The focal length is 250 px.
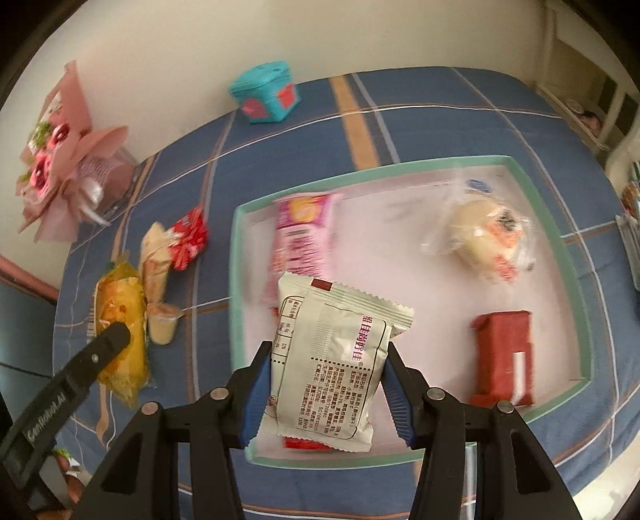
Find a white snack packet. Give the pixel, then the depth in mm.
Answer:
[331, 360], 102 mm

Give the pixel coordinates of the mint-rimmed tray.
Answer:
(560, 248)

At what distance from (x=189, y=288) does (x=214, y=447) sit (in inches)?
9.08

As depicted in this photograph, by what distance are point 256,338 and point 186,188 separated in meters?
0.257

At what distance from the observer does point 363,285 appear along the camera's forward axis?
197 millimetres

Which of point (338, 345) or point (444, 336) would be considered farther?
point (444, 336)

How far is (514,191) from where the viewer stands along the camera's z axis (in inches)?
7.27

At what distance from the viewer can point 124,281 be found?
133 millimetres

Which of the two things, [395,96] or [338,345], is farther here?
[395,96]

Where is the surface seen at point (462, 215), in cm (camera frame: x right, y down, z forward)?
(10.0, -4.8, 15.3)

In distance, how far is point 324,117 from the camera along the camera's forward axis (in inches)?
11.16

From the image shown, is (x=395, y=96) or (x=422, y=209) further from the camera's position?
(x=395, y=96)

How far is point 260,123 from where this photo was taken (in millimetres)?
320

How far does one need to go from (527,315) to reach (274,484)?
0.801 ft

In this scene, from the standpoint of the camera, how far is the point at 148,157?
412 millimetres

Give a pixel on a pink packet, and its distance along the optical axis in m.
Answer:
(303, 232), 0.182 m

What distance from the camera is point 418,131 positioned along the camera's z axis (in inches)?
9.41

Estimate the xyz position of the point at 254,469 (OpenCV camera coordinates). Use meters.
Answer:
(-0.061, 0.164, 0.162)

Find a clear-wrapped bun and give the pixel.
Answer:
[484,236]

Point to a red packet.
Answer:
(504, 355)

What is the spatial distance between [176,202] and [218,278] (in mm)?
169

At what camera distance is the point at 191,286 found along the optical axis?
9.58 inches
